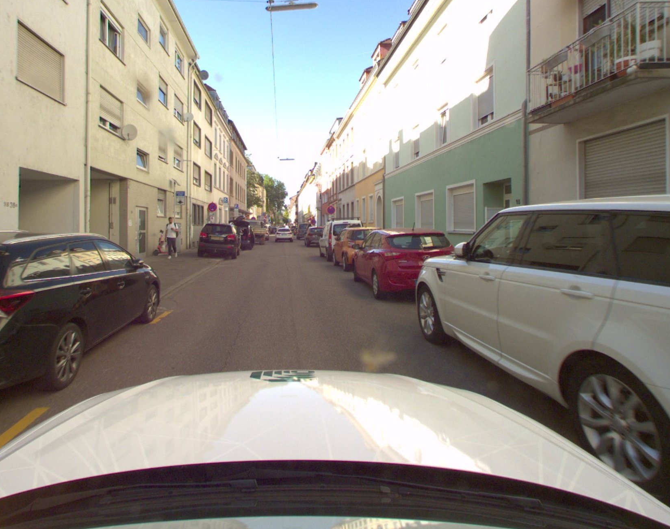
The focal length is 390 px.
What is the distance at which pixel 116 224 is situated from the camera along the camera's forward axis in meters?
14.2

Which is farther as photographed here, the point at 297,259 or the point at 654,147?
the point at 297,259

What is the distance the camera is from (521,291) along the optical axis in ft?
11.3

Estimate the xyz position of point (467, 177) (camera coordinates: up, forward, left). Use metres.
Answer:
(2.83, 13.30, -4.16)

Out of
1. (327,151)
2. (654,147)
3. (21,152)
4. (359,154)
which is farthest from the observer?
(327,151)

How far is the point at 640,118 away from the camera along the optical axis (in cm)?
724

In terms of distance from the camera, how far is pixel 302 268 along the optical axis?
45.6 feet

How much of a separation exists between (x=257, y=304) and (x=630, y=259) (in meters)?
6.09

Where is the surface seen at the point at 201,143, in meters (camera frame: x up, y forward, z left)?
(8.71, 26.90, 9.82)

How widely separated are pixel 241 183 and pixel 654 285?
55.3 meters

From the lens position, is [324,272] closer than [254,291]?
No

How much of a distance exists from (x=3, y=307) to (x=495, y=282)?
416 cm

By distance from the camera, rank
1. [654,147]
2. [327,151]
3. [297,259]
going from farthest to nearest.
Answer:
[327,151] > [297,259] > [654,147]

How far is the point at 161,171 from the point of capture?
59.5 feet

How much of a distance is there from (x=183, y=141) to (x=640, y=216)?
918 inches

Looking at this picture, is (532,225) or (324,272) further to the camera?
(324,272)

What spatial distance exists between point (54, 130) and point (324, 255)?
1348cm

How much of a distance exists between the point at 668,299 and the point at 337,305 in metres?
5.66

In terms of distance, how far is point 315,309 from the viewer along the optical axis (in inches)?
286

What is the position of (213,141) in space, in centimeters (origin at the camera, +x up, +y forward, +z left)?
(1046, 3211, 1059)

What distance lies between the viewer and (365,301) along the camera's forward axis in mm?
8225

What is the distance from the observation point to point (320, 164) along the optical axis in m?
59.1

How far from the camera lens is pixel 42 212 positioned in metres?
10.3
